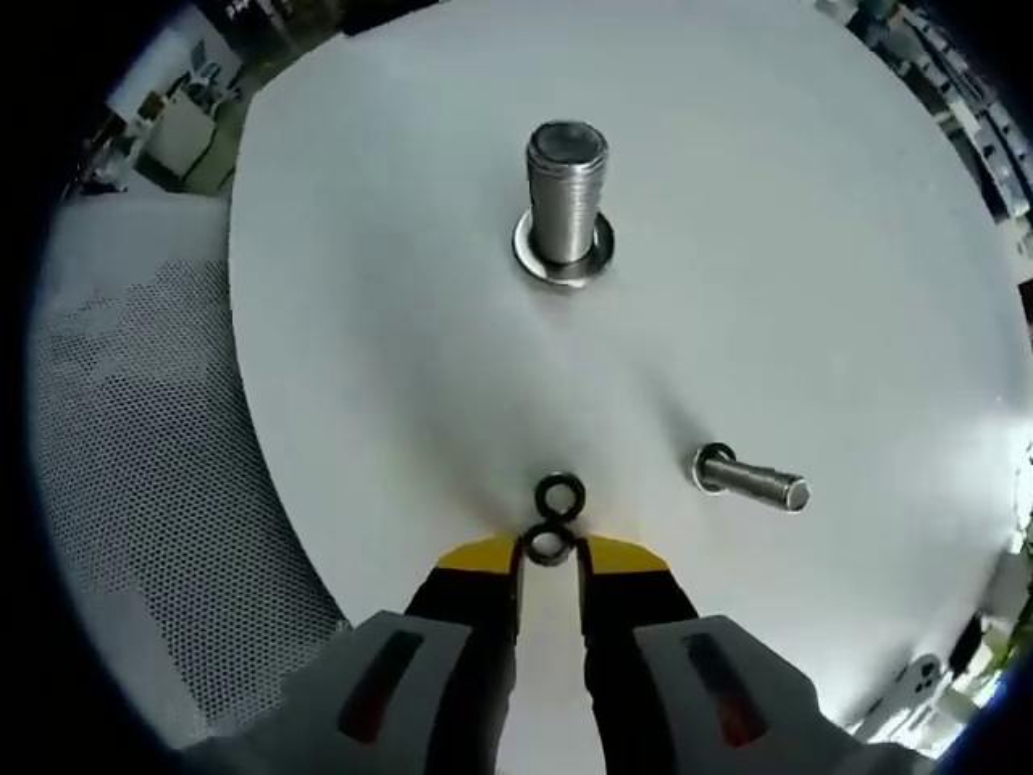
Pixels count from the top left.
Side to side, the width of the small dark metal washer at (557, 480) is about 1.8 cm.
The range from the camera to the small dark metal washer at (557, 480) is 12.2 cm.
